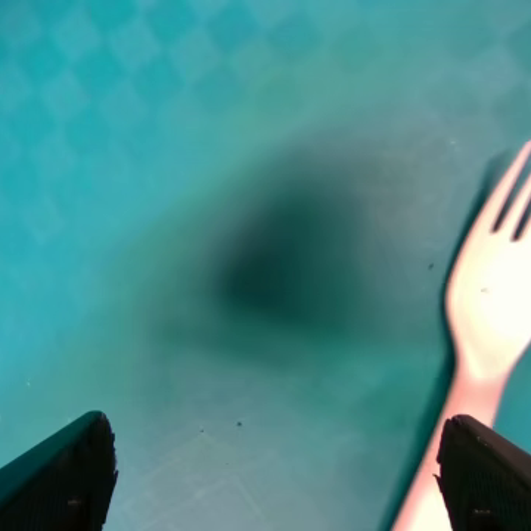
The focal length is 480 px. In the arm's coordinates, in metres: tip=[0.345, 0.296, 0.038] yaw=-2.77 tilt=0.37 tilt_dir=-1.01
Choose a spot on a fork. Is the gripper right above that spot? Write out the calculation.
Fork: pixel (502, 280)
Going straight down, the gripper lands at: (286, 379)
Error right in the image ~ 0.057 m
Error up in the image ~ 0.029 m
Image right, in the arm's axes = (cos(yaw), sin(yaw)) = (cos(-2.77), sin(-2.77)) = (-0.932, -0.363)
Image up, in the arm's axes = (-sin(yaw), cos(yaw)) = (0.363, -0.932)
Move = error right * image right + error up * image up = 0.057 * (-0.932, -0.363) + 0.029 * (0.363, -0.932) = (-0.043, -0.048) m
Target = tip + move = (0.345, 0.296) + (-0.043, -0.048) = (0.302, 0.248) m
Length of the move = sqrt((-0.043)**2 + (-0.048)**2) = 0.064 m
Lined up (within 0.02 m)? 0.064 >= 0.02, so no
